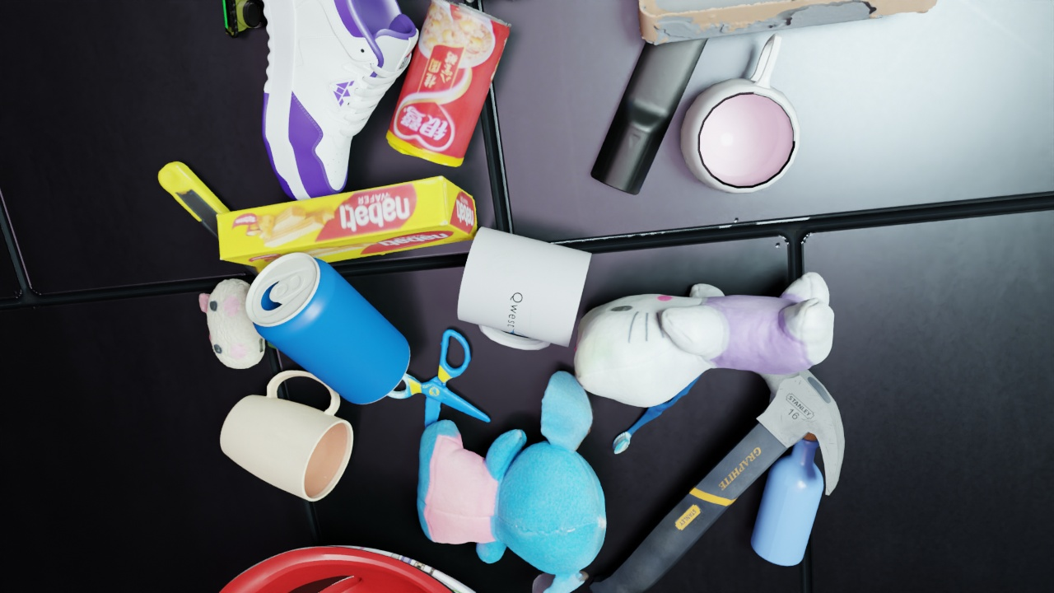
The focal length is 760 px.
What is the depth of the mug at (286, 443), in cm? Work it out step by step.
Edge pixels: (232, 407), (342, 476)
True size ≈ 12.6 cm
Size in pixels = √((342 − 232)² + (476 − 407)²) = 130 px
Distance = focal length × true size / size in pixels = 760 × 12.6 / 130 = 73.7 cm
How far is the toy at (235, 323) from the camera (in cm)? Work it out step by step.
Edge pixels: (221, 281), (246, 369)
True size ≈ 8.7 cm
Size in pixels = √((246 − 221)² + (369 − 281)²) = 91 px
Distance = focal length × true size / size in pixels = 760 × 8.7 / 91 = 72.7 cm
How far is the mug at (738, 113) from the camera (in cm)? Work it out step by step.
Edge pixels: (772, 34), (771, 184)
True size ≈ 11.6 cm
Size in pixels = √((772 − 771)² + (184 − 34)²) = 150 px
Distance = focal length × true size / size in pixels = 760 × 11.6 / 150 = 58.8 cm
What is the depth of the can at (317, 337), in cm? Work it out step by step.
Edge pixels: (262, 269), (390, 390)
True size ≈ 15.3 cm
Size in pixels = √((390 − 262)² + (390 − 269)²) = 176 px
Distance = focal length × true size / size in pixels = 760 × 15.3 / 176 = 66.1 cm
